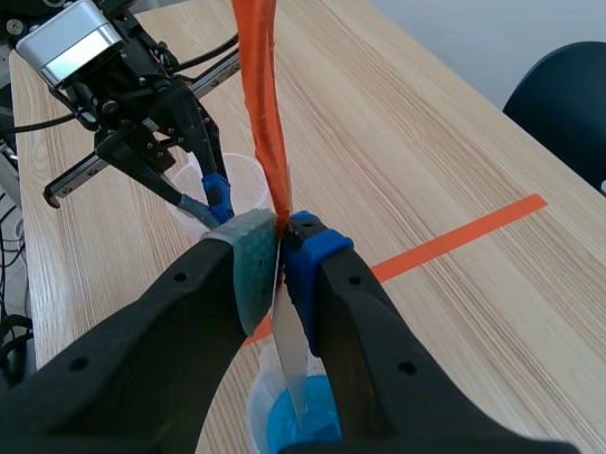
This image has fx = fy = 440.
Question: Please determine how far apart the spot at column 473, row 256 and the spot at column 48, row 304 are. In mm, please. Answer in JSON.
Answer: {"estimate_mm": 428}

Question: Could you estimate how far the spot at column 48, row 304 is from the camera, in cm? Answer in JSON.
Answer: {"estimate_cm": 44.3}

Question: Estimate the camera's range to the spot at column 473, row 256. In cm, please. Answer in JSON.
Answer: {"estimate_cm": 43.7}

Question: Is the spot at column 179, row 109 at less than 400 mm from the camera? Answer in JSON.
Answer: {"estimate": true}

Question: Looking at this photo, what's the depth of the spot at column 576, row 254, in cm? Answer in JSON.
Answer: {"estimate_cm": 42.9}

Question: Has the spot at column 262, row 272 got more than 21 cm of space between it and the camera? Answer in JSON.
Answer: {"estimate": false}

